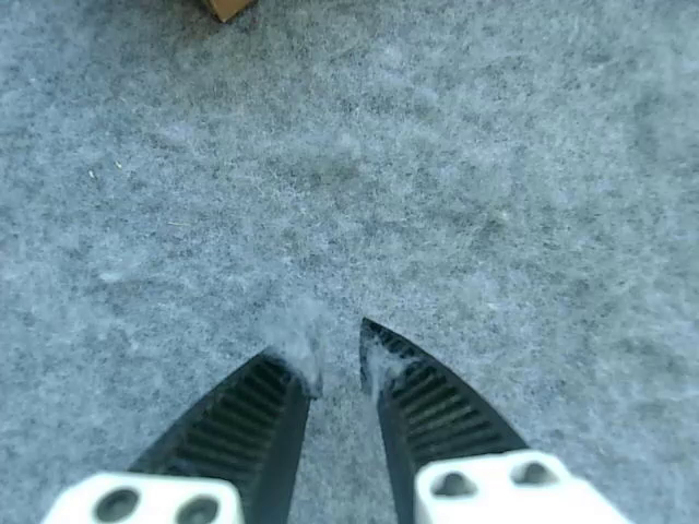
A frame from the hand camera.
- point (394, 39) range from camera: 5.5 in.
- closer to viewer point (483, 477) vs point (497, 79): Point (483, 477).
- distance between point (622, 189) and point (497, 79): 1.7 in.
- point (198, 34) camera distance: 5.8 in.
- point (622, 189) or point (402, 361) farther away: Point (622, 189).
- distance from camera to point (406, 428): 3.6 in.
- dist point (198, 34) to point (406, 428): 4.9 in.
